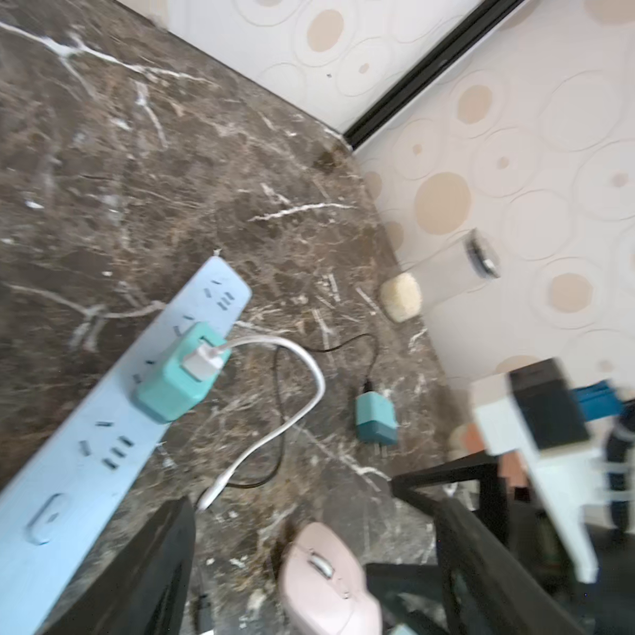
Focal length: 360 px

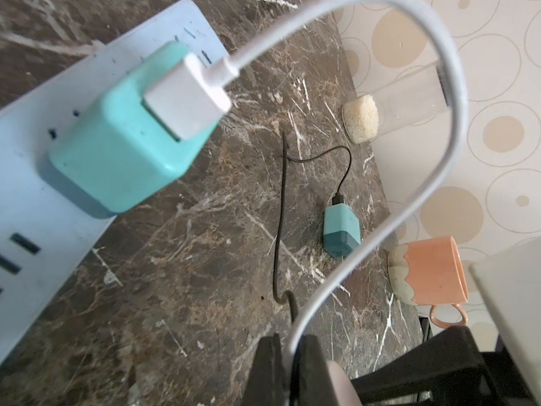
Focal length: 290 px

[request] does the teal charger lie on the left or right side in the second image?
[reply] left
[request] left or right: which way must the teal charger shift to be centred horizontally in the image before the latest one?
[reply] right
